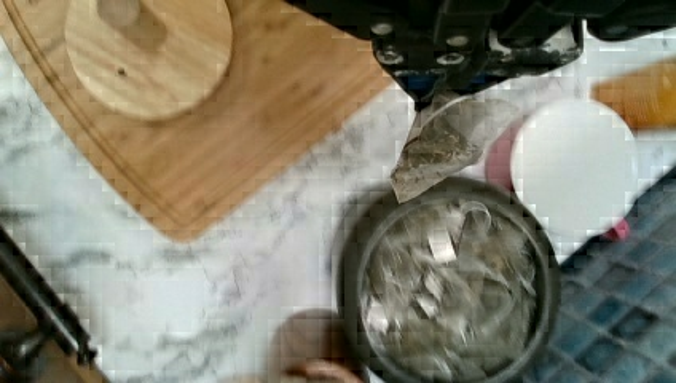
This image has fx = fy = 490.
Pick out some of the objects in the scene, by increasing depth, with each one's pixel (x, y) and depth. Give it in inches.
- wooden cutting board: [15, 315], 15.2 in
- white round lid container: [573, 163], 15.9 in
- orange bottle: [646, 98], 16.7 in
- round wooden lid: [141, 59], 16.9 in
- wooden cutting board: [292, 78], 18.3 in

